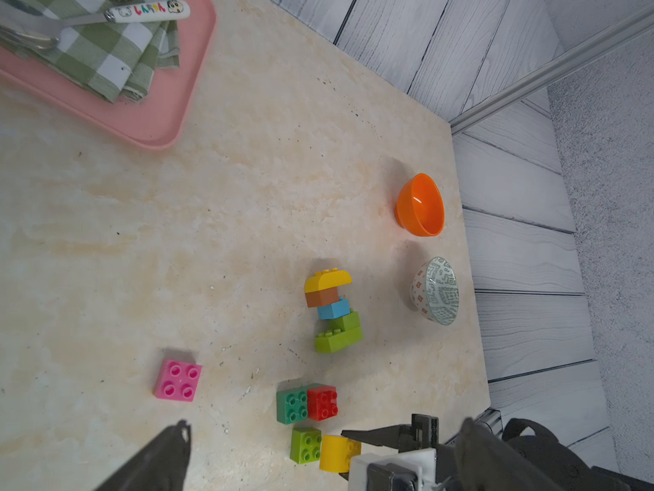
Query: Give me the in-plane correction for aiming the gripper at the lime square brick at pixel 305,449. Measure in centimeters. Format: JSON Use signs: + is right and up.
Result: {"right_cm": -1.4, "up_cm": -23.6}
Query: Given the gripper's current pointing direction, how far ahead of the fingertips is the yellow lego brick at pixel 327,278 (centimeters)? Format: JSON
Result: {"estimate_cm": 27.0}
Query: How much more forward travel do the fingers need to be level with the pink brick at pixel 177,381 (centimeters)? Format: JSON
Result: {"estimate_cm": 12.9}
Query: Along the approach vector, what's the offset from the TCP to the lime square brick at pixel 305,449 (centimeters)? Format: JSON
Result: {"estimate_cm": 14.9}
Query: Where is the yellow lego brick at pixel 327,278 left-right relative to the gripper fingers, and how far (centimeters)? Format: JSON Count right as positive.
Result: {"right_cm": 1.5}
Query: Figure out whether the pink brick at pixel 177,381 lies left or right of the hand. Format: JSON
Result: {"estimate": "left"}
